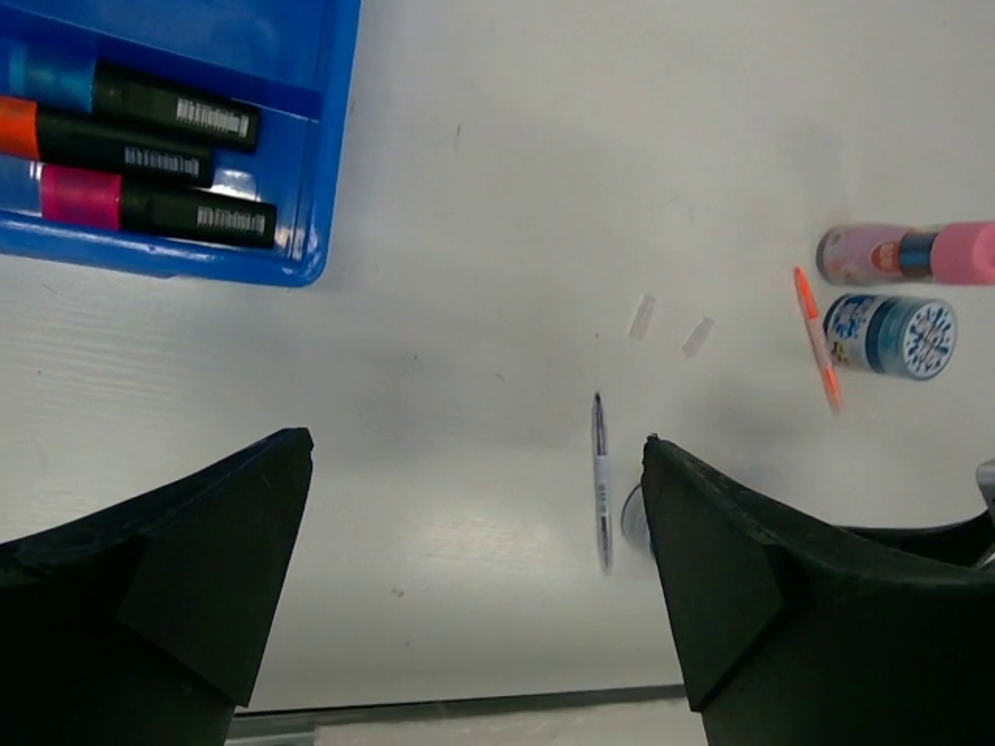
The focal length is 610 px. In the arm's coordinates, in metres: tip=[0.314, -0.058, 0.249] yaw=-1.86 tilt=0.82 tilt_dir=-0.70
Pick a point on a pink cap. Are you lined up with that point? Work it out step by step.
Pink cap: at (961, 260)
Spot straight below the gripper: (333, 353)
Error right in the image ≈ 0.381 m
Error up in the image ≈ 0.061 m
Image right, in the arm's axes = (cos(yaw), sin(yaw)) = (cos(-1.86), sin(-1.86)) = (-0.285, -0.958)
Image up, in the arm's axes = (-sin(yaw), cos(yaw)) = (0.958, -0.285)
Move = error right × image right + error up × image up = 0.381 × (-0.285, -0.958) + 0.061 × (0.958, -0.285) = (-0.050, -0.382) m
New position = tip + move = (0.314, -0.058) + (-0.050, -0.382) = (0.264, -0.440) m
Length of the move = √((-0.050)² + (-0.382)²) = 0.385 m
Lined up (within 0.02 m)? 0.385 ≥ 0.02, so no
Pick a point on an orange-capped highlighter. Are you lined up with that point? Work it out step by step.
Orange-capped highlighter: at (36, 132)
Spot straight below the gripper: (333, 353)
Error right in the image ≈ -0.133 m
Error up in the image ≈ 0.107 m
Image right, in the arm's axes = (cos(yaw), sin(yaw)) = (cos(-1.86), sin(-1.86)) = (-0.285, -0.958)
Image up, in the arm's axes = (-sin(yaw), cos(yaw)) = (0.958, -0.285)
Move = error right × image right + error up × image up = -0.133 × (-0.285, -0.958) + 0.107 × (0.958, -0.285) = (0.140, 0.097) m
New position = tip + move = (0.314, -0.058) + (0.140, 0.097) = (0.454, 0.039) m
Length of the move = √(0.140² + 0.097²) = 0.170 m
Lined up (within 0.02 m)? 0.170 ≥ 0.02, so no
